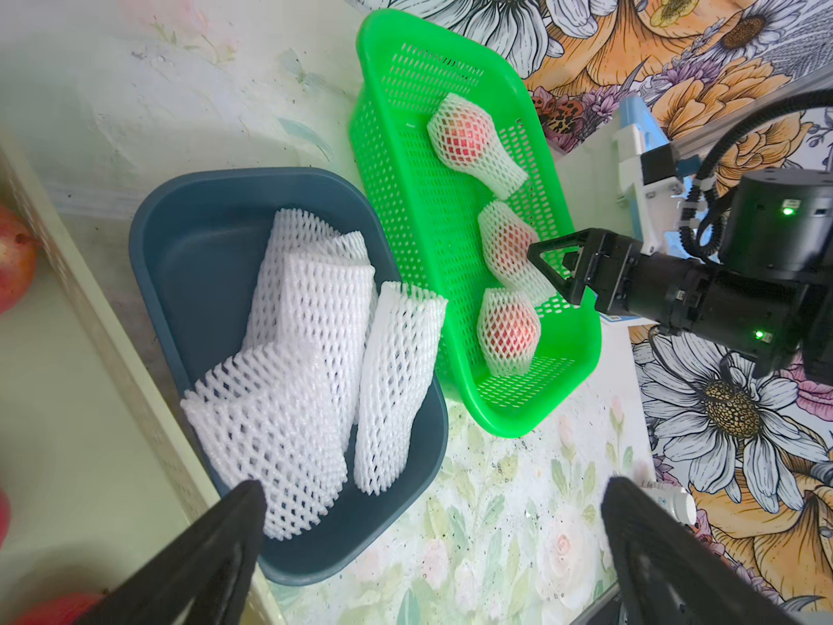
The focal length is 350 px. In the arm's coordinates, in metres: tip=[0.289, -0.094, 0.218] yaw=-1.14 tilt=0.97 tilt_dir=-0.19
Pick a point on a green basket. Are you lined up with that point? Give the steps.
Green basket: at (419, 61)
Going straight down, the gripper lands at: (291, 455)
Offset right in the image ≈ 0.107 m
Offset up in the image ≈ 0.350 m
Image right, in the arm's axes = (cos(yaw), sin(yaw)) = (cos(-1.14), sin(-1.14)) = (0.418, -0.909)
Image up, in the arm's axes = (-sin(yaw), cos(yaw)) = (0.909, 0.418)
Move = offset right × image right + offset up × image up = 0.107 × (0.418, -0.909) + 0.350 × (0.909, 0.418) = (0.363, 0.049) m
Target = tip + move = (0.289, -0.094) + (0.363, 0.049) = (0.652, -0.045) m
Length of the move = √(0.363² + 0.049²) = 0.366 m
Lined up (within 0.02 m)? 0.366 ≥ 0.02, so no
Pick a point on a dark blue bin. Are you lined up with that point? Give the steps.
Dark blue bin: at (201, 226)
Going straight down, the gripper lands at: (291, 455)
Offset right in the image ≈ -0.049 m
Offset up in the image ≈ 0.142 m
Image right, in the arm's axes = (cos(yaw), sin(yaw)) = (cos(-1.14), sin(-1.14)) = (0.418, -0.909)
Image up, in the arm's axes = (-sin(yaw), cos(yaw)) = (0.909, 0.418)
Move = offset right × image right + offset up × image up = -0.049 × (0.418, -0.909) + 0.142 × (0.909, 0.418) = (0.109, 0.104) m
Target = tip + move = (0.289, -0.094) + (0.109, 0.104) = (0.398, 0.010) m
Length of the move = √(0.109² + 0.104²) = 0.151 m
Lined up (within 0.02 m)? 0.151 ≥ 0.02, so no
